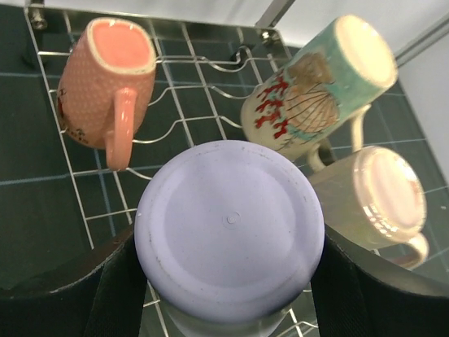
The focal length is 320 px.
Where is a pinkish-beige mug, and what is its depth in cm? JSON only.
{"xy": [104, 91], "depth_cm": 20.9}
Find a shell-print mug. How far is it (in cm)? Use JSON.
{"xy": [327, 87], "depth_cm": 26.8}
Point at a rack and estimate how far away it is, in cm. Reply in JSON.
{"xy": [211, 65], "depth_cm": 43.5}
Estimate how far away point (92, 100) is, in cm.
21.6
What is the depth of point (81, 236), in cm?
28.3
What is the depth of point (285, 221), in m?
0.103
